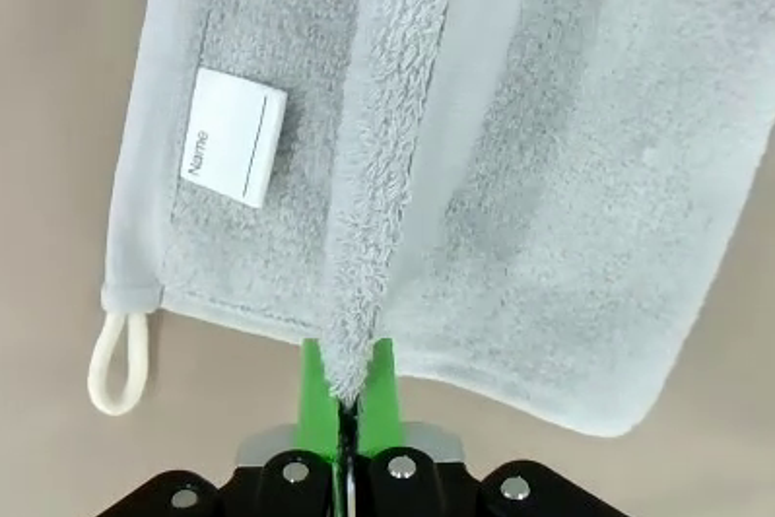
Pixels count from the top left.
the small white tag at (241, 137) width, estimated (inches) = 0.9
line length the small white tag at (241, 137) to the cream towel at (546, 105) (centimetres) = 8.0
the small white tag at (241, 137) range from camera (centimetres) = 18.2
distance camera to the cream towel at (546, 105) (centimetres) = 17.7
